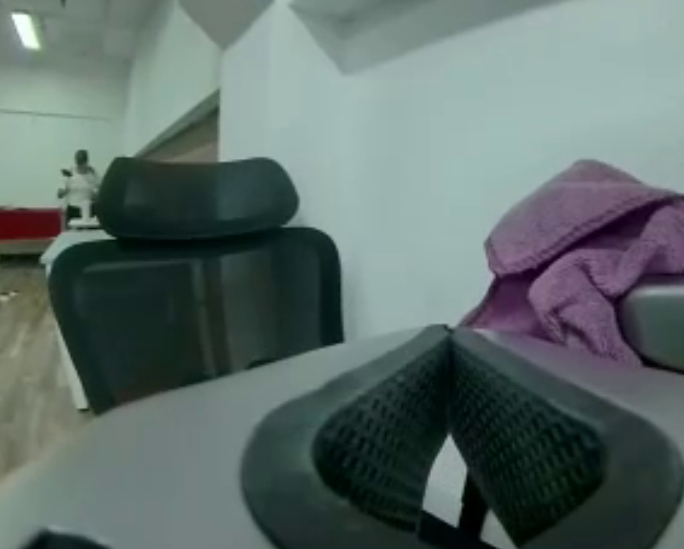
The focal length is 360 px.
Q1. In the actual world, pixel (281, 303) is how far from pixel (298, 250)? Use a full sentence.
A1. Between pixel (281, 303) and pixel (298, 250), the distance is 11.5 cm.

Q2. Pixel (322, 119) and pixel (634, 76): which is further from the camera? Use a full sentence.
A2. Comparing how far pixel (322, 119) and pixel (634, 76) are from the camera, the farther is pixel (322, 119).

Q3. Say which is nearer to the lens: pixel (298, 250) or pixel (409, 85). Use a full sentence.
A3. Looking at pixel (298, 250) and pixel (409, 85), the camera sits closer to pixel (409, 85).

